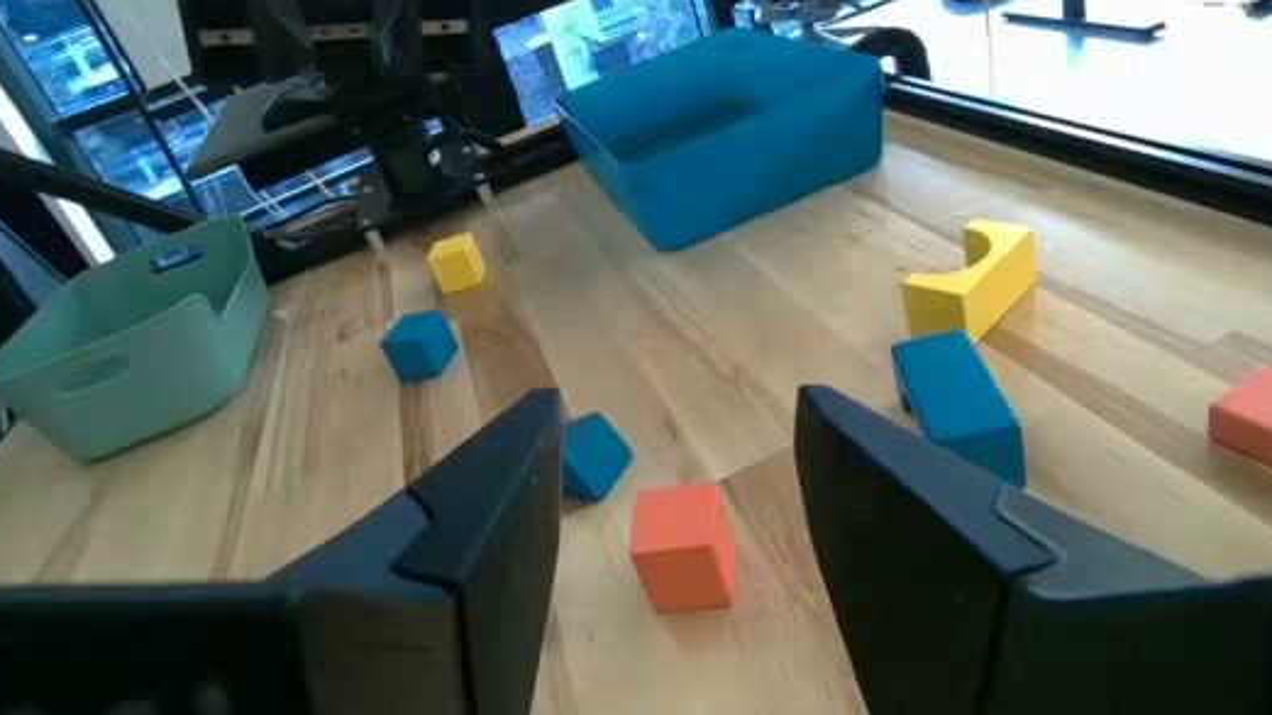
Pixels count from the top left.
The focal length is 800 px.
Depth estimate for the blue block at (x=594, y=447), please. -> Roughly 13.5 inches from the viewpoint.
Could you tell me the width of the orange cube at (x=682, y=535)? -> About 1.3 inches, judging by the image.
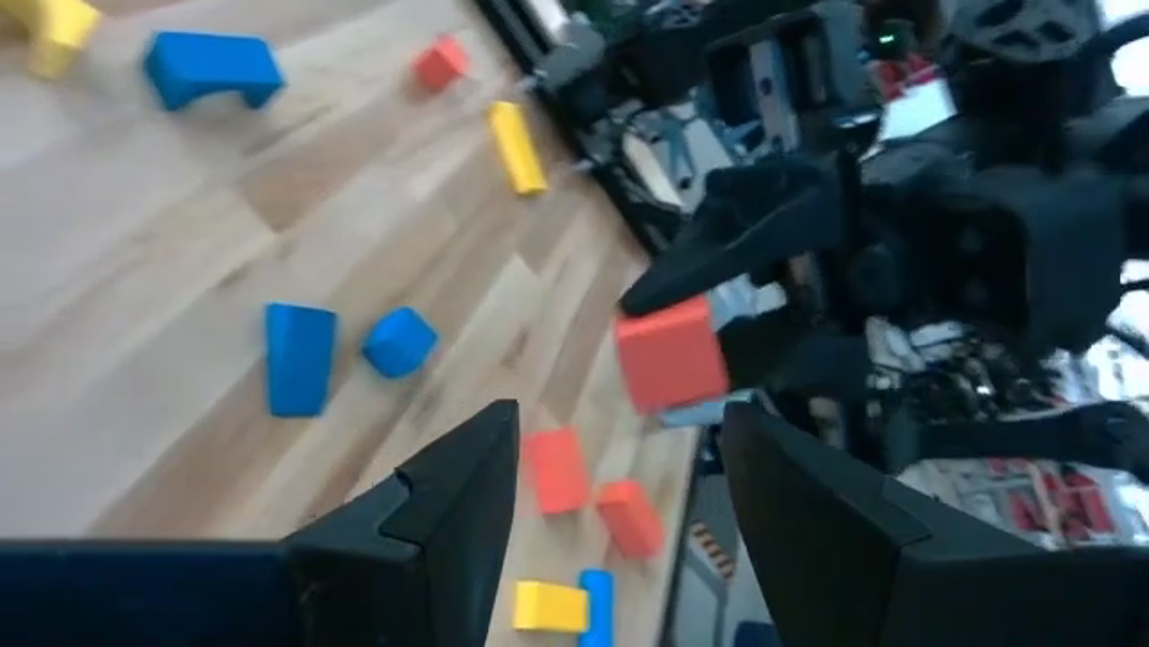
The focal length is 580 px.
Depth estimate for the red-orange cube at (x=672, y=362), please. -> Roughly 7.2 inches from the viewpoint.
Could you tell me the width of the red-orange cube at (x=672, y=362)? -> About 1.2 inches, judging by the image.
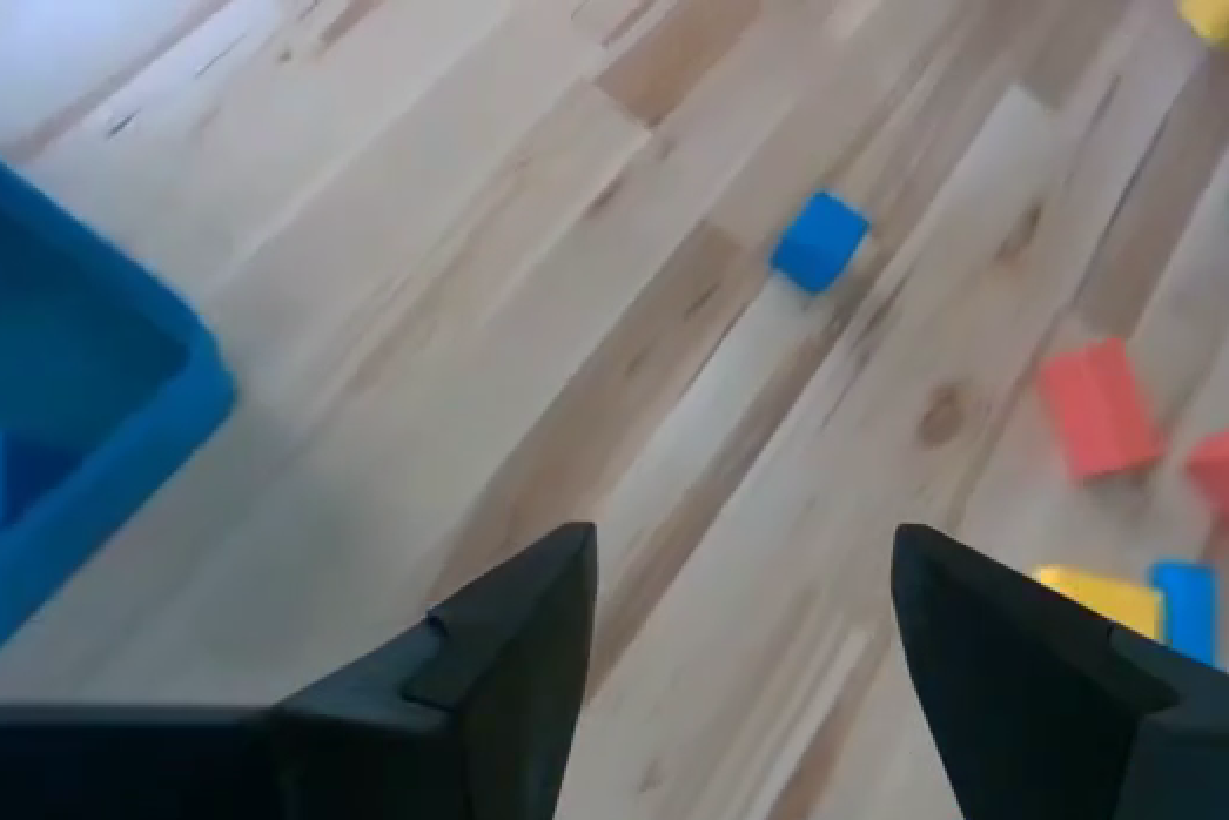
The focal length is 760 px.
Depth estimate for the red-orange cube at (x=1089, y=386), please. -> Roughly 14.4 inches from the viewpoint.
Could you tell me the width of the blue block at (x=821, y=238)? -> About 1.2 inches, judging by the image.
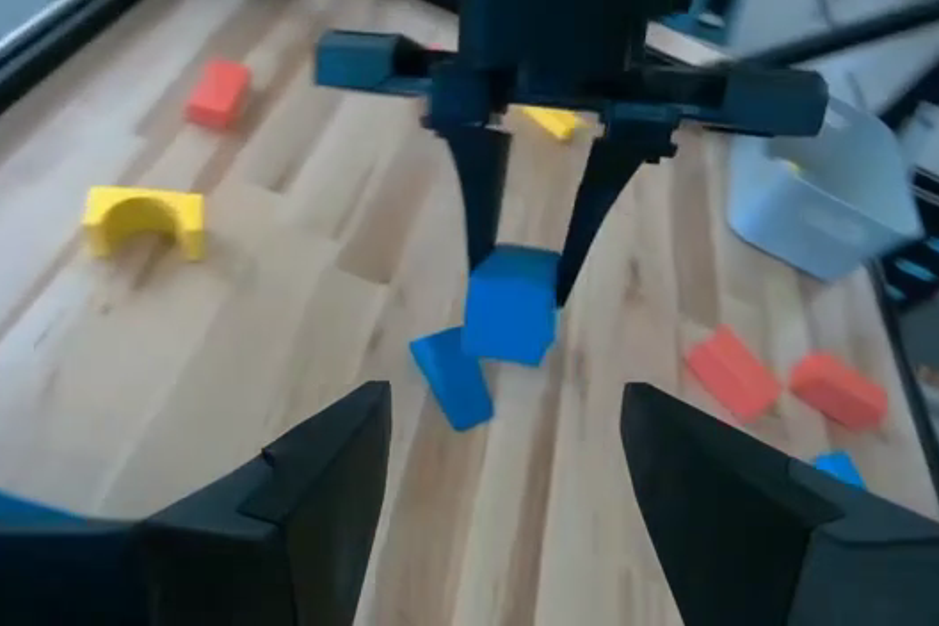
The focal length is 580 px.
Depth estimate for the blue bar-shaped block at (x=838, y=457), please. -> Roughly 16.2 inches from the viewpoint.
